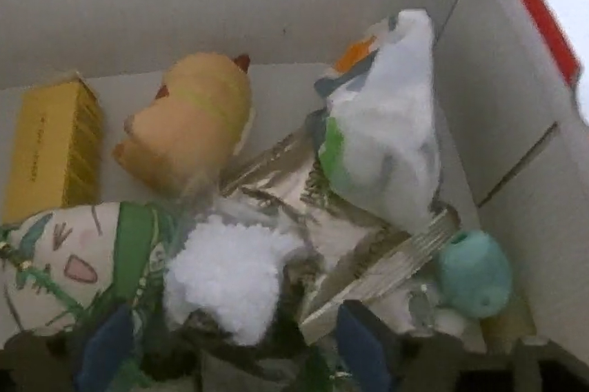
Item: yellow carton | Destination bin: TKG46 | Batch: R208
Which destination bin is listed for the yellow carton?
The yellow carton's destination bin is TKG46.

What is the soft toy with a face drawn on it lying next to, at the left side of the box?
A yellow carton

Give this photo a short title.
Toys and packaging in a white box

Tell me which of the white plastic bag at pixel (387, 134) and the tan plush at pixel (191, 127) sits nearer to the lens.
white plastic bag

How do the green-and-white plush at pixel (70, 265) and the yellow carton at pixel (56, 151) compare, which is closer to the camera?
green-and-white plush

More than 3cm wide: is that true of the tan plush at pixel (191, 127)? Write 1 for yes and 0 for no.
1

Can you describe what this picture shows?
A pale box holds soft toys, a yellow carton, shiny foil packaging, a crumpled plastic bag, a fluffy white item and a small teal object, with dark gripper parts along the bottom edge.

